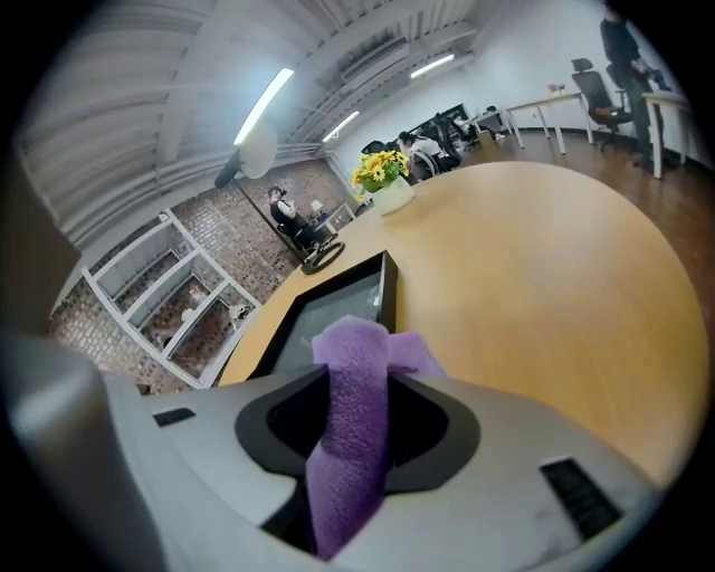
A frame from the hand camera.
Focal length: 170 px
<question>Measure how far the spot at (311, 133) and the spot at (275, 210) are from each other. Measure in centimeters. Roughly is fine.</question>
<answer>roughly 298 centimeters</answer>
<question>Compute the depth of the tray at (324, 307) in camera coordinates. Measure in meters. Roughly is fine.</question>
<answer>roughly 0.28 meters</answer>
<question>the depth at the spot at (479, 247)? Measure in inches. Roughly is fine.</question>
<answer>roughly 7 inches</answer>
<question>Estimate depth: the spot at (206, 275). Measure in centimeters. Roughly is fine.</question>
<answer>roughly 171 centimeters</answer>
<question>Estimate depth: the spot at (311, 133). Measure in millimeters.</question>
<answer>roughly 3403 millimeters</answer>
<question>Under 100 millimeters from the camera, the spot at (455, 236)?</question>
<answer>no</answer>
